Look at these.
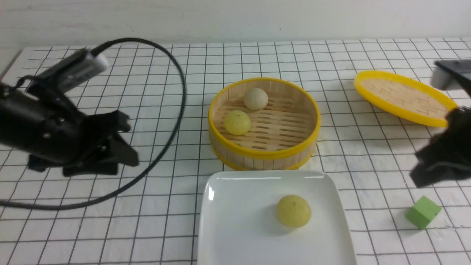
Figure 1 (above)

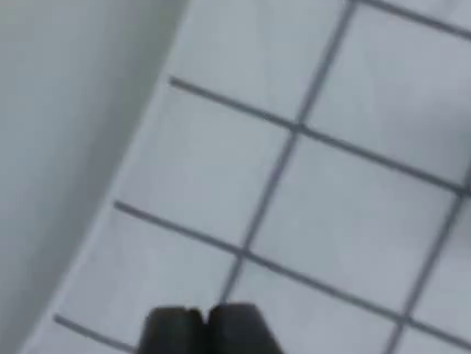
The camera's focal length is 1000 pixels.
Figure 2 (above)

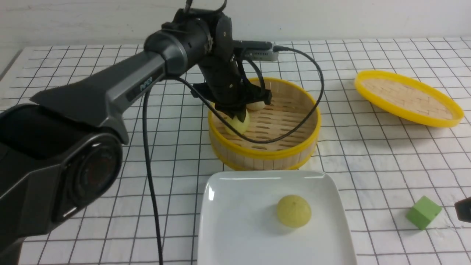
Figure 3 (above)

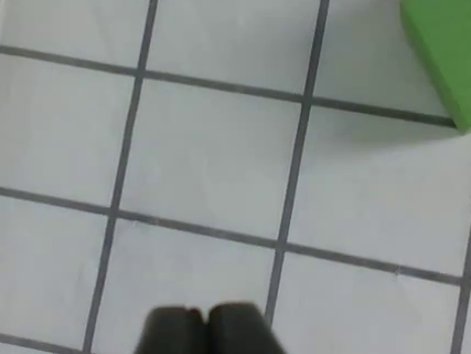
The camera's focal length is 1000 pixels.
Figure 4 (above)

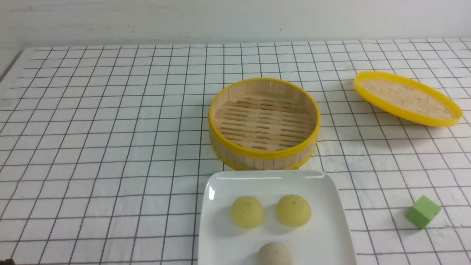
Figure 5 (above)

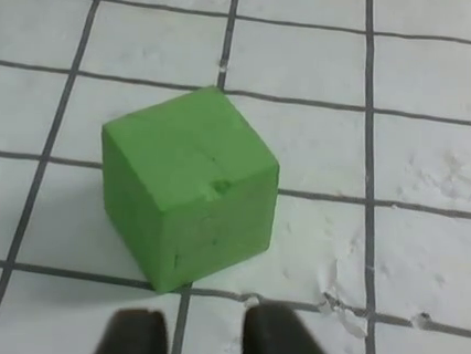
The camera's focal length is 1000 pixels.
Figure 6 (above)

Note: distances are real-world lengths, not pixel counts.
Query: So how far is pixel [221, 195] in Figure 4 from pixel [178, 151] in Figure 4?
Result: 1.8 cm
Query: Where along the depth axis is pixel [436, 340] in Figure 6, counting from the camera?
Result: 26.4 cm
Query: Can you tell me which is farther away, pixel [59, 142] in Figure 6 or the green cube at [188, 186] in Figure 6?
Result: Pixel [59, 142] in Figure 6
